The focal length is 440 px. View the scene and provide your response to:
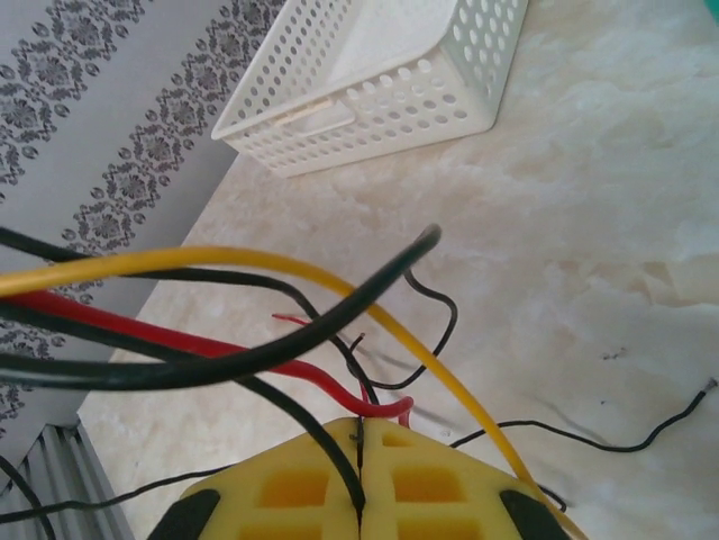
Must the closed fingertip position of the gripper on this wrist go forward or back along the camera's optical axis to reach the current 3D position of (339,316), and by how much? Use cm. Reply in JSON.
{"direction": "back", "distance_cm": 3.2}

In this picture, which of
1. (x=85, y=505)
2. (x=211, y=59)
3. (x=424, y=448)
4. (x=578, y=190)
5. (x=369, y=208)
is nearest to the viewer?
(x=424, y=448)

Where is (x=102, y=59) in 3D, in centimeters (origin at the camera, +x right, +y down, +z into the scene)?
(-30.2, -25.4, 51.4)

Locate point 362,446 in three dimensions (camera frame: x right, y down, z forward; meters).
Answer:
(0.000, 0.030, 0.077)

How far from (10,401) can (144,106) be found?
1.266 ft

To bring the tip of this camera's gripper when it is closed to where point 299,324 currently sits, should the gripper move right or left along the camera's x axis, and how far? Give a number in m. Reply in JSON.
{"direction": "left", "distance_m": 0.045}

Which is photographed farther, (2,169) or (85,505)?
(2,169)

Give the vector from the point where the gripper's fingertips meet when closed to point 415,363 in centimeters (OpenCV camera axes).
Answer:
(3.0, 1.4, 15.3)

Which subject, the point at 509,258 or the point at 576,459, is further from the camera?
the point at 509,258

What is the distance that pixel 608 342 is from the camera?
189mm

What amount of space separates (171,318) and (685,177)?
44.5 centimetres

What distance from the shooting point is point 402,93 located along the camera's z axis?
0.284 meters

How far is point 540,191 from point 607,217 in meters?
0.042

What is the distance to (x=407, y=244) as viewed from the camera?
295 millimetres

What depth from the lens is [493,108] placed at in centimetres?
29.2

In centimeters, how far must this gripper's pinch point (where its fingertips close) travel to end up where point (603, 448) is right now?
12.6

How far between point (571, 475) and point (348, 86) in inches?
9.68

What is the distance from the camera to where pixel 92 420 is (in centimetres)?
46.1

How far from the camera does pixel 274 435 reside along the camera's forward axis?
286 mm

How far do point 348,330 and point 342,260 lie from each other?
61 mm

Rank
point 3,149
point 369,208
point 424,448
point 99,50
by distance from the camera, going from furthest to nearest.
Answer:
point 99,50
point 3,149
point 369,208
point 424,448

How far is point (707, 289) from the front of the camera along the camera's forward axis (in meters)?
0.176

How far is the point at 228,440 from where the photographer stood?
1.024ft

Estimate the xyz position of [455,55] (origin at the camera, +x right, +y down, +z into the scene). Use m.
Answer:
(0.055, -0.125, 0.251)

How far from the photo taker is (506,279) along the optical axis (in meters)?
0.236

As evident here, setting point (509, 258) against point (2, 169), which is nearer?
point (509, 258)

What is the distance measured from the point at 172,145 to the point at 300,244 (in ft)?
1.046
